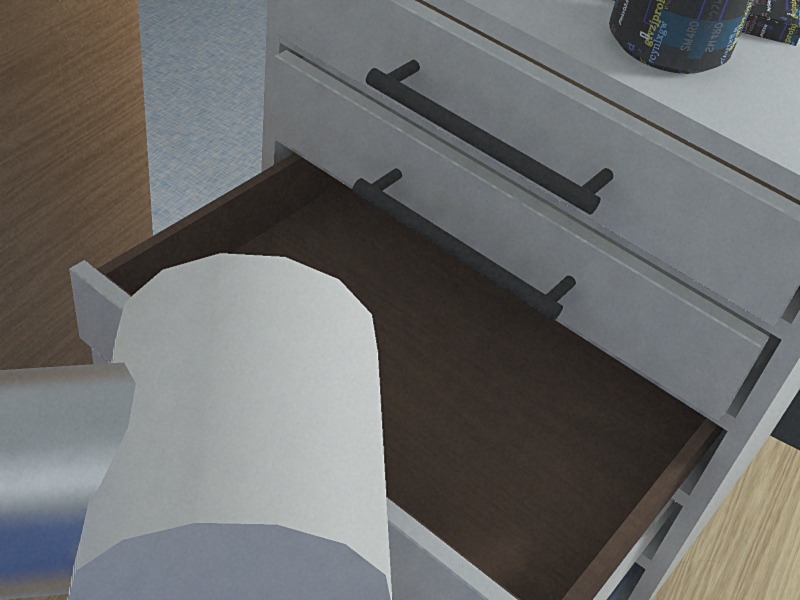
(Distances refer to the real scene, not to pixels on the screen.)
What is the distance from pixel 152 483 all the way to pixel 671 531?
0.50 meters

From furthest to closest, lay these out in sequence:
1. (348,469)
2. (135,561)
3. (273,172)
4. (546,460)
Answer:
(273,172) → (546,460) → (348,469) → (135,561)

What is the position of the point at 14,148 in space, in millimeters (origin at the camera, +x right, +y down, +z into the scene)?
(-395, -155, 1031)

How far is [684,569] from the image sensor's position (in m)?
0.86

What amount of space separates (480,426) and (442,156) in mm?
187

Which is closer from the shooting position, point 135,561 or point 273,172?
point 135,561

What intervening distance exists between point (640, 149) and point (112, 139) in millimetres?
781

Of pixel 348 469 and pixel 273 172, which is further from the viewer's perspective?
pixel 273 172

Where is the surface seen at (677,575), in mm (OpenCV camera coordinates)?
(235, 233, 851)

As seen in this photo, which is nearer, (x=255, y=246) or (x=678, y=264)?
(x=678, y=264)

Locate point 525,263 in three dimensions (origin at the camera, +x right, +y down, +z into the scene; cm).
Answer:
(8.1, -2.4, 65.1)

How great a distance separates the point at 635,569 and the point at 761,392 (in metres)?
0.26

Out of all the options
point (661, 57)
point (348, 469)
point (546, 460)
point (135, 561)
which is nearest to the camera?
point (135, 561)

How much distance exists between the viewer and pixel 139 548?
291 mm

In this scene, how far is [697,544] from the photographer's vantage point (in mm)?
875

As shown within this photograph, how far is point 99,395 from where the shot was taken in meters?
0.33

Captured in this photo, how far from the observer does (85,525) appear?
30.8cm

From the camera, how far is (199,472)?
0.29 m

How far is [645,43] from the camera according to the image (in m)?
0.55

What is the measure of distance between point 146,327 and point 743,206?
0.33 metres

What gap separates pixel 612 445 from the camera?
2.287 feet

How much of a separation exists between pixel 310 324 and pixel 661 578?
49.4 cm

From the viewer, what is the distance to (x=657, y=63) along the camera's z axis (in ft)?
1.82
